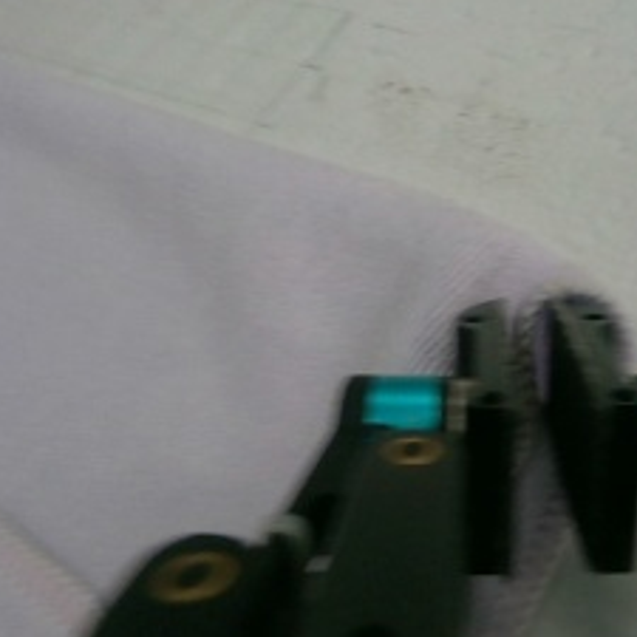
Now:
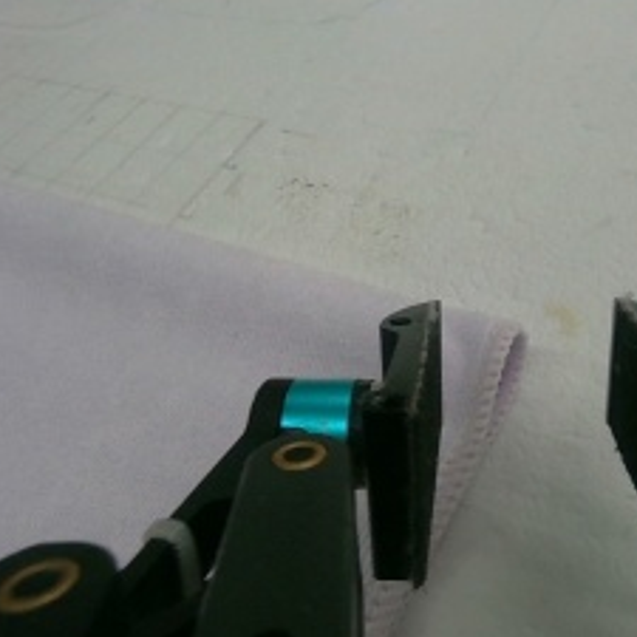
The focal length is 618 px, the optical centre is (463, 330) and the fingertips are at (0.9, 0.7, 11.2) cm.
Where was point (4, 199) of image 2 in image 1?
[67, 102]
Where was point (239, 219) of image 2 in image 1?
[326, 129]
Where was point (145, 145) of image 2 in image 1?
[218, 42]
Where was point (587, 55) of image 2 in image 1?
out of view
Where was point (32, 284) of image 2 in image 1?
[98, 200]
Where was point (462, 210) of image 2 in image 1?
[593, 124]
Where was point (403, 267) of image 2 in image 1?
[522, 192]
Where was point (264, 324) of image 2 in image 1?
[349, 251]
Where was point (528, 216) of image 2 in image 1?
out of view
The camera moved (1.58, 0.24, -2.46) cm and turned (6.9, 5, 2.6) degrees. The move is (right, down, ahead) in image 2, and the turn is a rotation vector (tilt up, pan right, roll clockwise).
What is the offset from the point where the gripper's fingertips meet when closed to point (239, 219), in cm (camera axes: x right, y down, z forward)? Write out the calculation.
In image 1: (326, 129)
Lens distortion: small
Corrected for the turn = (326, 129) rotated by (-6.9, -5, -2.6) degrees = (266, 212)
Shift in x = 266 - 239 = 27 px
Pixels from centre = 266 - 463 = -197 px
Depth = (focal length * move right - pixels from centre * move ahead) / shift = (618 * 1.58 - (-197) * (-2.46)) / 27 = (976.44 - 484.62) / 27 = 491.82 / 27 = 18.2 cm
Right of the camera = (x - centre x) * depth / focal length = (239 - 463) * 18.2 / 618 = -6.6 cm
Down from the camera = (y - centre y) * depth / focal length = (219 - 330) * 18.2 / 618 = -3.3 cm
From the fingertips = (right, down, depth) - fingertips = (-6.6, -3.3, 18.2) - (0.9, 0.7, 11.2) = (-7.5, -4.0, 7.0) cm
Is that point where the fingertips would close? no
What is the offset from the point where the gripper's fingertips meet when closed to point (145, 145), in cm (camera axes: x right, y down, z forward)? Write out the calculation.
In image 1: (218, 42)
Lens distortion: small, but there's too little parallax to triangulate reliably
Depth by eye: about 21.5 cm
Right of the camera: about -11.2 cm
Down from the camera: about -6.5 cm
From the fingertips = (right, down, depth) - fingertips = (-11.2, -6.5, 21.5) - (0.9, 0.7, 11.2) = (-12.1, -7.2, 10.3) cm
Is that point where the fingertips would close? no
